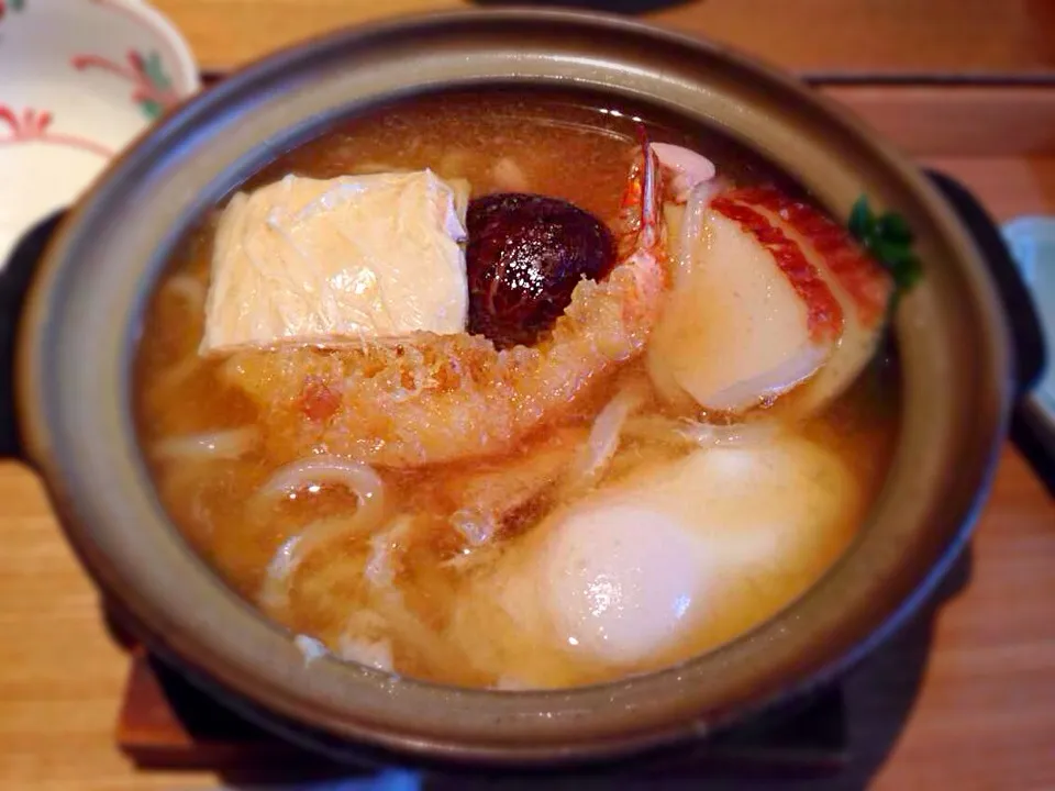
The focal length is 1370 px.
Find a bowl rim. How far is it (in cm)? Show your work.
Position in the image: (533, 709)
Endpoints: (25, 432), (972, 516)
Span in the image = √((972 - 25)² + (516 - 432)²) = 951 px
Real span ≈ 19.1 cm
Distance from the camera = focal length × real span / span in the image = 1370 × 19.1 / 951 = 27.5 cm
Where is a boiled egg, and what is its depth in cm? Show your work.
Position in the image: (681, 554)
Endpoints: (510, 613), (856, 488)
Span in the image = √((856 - 510)² + (613 - 488)²) = 368 px
Real span ≈ 8.3 cm
Distance from the camera = focal length × real span / span in the image = 1370 × 8.3 / 368 = 30.9 cm
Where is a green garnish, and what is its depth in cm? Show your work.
Position in the image: (887, 243)
Endpoints: (856, 202), (917, 282)
Span in the image = √((917 - 856)² + (282 - 202)²) = 101 px
Real span ≈ 2.4 cm
Distance from the camera = focal length × real span / span in the image = 1370 × 2.4 / 101 = 32.6 cm
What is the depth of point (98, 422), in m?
0.302
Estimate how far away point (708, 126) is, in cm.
35.9
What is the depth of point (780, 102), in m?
0.350
